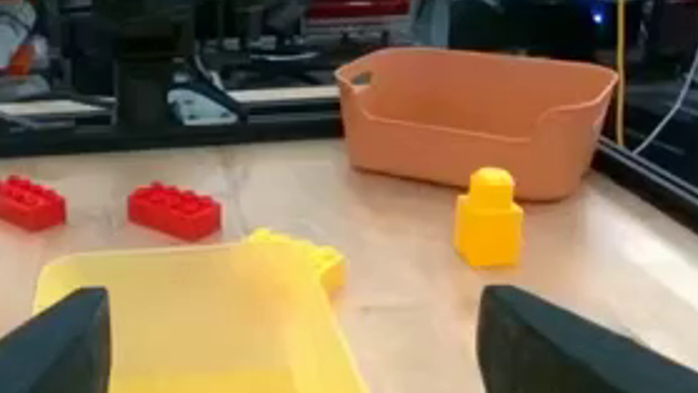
[request] I want the one farther from the camera, the spot at pixel x=399, y=31 or the spot at pixel x=379, y=251.
[reply] spot at pixel x=399, y=31
[request] Work out how far the spot at pixel x=376, y=146 is from the camera's viewpoint. Give it in mm.
[reply] 646
[request] What's the depth to the spot at pixel x=631, y=286, in mm?
[reply] 510
[request] which is nearer, the spot at pixel x=609, y=153 or the spot at pixel x=216, y=386
[reply] spot at pixel x=216, y=386
